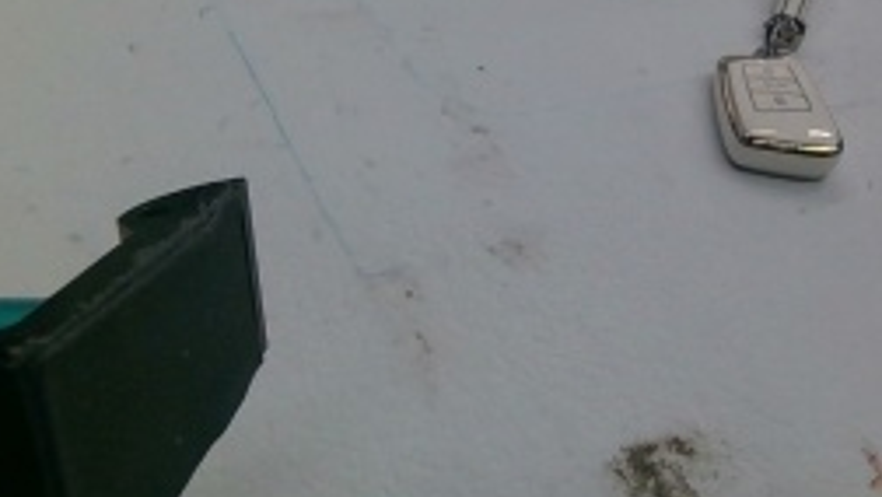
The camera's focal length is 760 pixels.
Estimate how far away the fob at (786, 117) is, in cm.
27.8
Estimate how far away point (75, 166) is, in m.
0.21
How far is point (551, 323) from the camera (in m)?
0.20
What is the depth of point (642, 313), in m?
0.21
